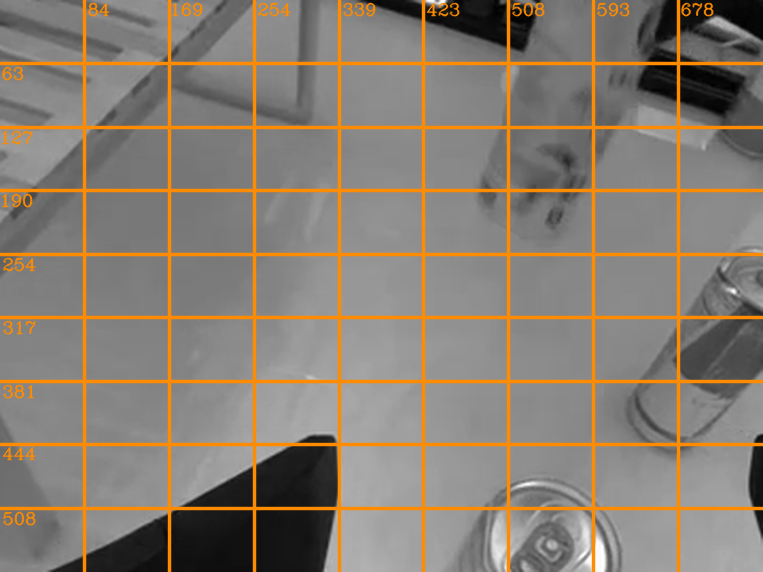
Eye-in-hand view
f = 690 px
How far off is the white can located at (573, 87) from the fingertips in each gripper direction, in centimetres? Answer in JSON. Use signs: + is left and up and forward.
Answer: {"left_cm": -4.8, "up_cm": 6.0, "forward_cm": 34.4}
